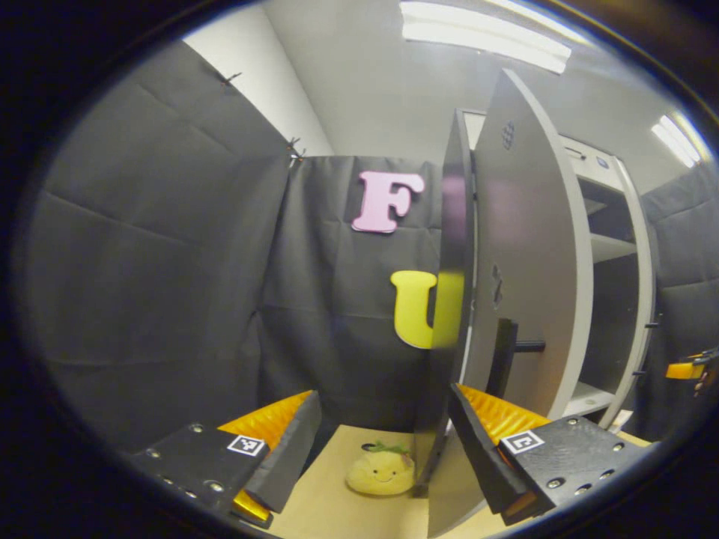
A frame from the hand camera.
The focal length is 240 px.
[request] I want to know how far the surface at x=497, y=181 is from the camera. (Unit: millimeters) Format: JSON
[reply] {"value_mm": 288}
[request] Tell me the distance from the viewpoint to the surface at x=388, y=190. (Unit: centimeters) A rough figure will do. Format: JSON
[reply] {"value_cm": 107}
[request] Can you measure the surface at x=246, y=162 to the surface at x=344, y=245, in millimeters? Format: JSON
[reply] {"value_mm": 606}
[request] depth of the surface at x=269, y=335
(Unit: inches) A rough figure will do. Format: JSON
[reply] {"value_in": 39}
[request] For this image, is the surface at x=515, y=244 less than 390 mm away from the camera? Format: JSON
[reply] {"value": true}
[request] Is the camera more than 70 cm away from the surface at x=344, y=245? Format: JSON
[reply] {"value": true}
